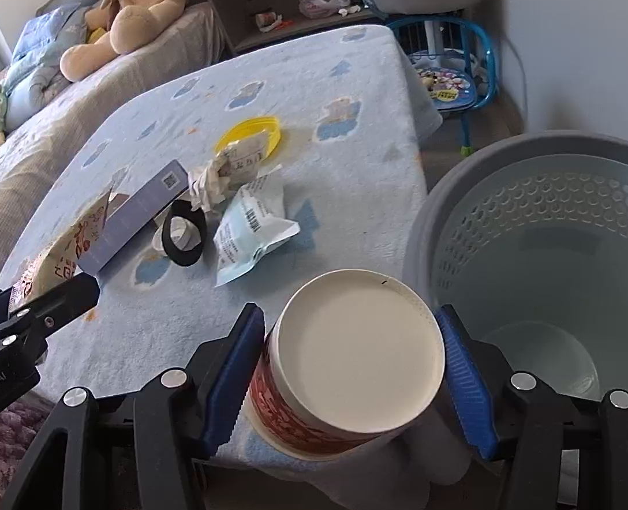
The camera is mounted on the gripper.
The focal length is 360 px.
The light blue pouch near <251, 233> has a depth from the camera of 9.6 inches.
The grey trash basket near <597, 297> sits 11.2 inches from the camera.
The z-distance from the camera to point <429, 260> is 7.3 inches.
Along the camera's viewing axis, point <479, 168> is 8.8 inches out.
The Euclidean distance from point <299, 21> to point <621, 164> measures 55.0 inches.
